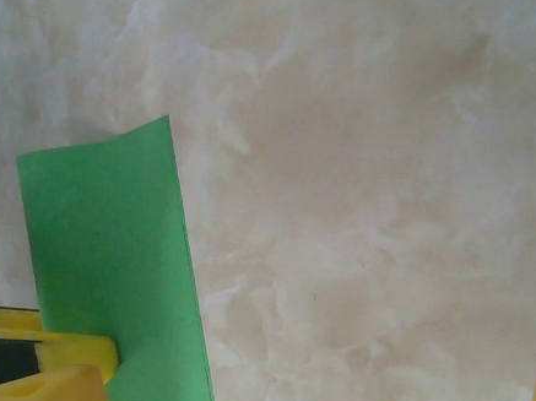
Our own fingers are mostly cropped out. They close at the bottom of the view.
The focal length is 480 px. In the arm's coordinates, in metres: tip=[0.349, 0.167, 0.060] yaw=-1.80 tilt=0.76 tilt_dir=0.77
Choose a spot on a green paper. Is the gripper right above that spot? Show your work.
Green paper: pixel (112, 263)
Spot straight below the gripper: (433, 326)
Error right in the image ≈ -0.156 m
Error up in the image ≈ 0.001 m
Image right, in the arm's axes = (cos(yaw), sin(yaw)) = (cos(-1.80), sin(-1.80)) = (-0.227, -0.974)
Image up, in the arm's axes = (-sin(yaw), cos(yaw)) = (0.974, -0.227)
Move = error right · image right + error up · image up = -0.156 · (-0.227, -0.974) + 0.001 · (0.974, -0.227) = (0.036, 0.152) m
Target = tip + move = (0.349, 0.167) + (0.036, 0.152) = (0.385, 0.319) m
Length of the move = √(0.036² + 0.152²) = 0.156 m
Lined up (within 0.02 m)? 0.156 ≥ 0.02, so no
